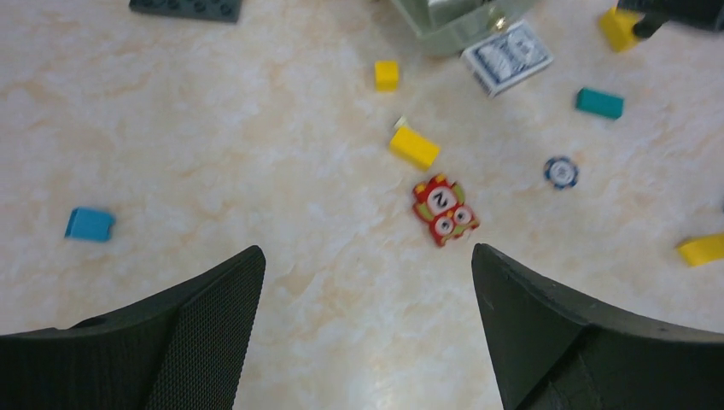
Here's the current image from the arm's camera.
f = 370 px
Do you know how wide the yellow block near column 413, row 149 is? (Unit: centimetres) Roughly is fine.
around 3 centimetres
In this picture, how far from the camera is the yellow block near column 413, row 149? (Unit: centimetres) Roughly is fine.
around 40 centimetres
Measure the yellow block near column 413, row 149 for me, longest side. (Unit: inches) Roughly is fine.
around 2 inches
